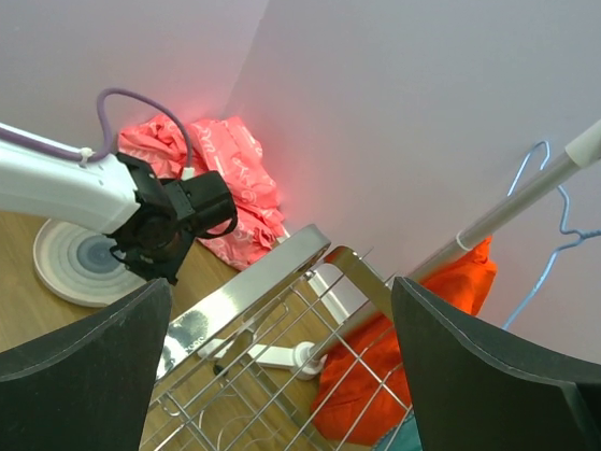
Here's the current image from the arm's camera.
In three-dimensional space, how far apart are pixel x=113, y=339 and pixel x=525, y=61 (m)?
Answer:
Around 0.572 meters.
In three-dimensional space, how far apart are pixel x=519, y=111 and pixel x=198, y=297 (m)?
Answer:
Around 0.546 meters.
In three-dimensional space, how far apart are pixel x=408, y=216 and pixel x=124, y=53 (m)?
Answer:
Around 0.522 meters.
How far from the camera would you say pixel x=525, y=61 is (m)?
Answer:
Around 0.517 meters.
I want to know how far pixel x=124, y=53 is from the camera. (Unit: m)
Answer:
Around 0.663 meters.
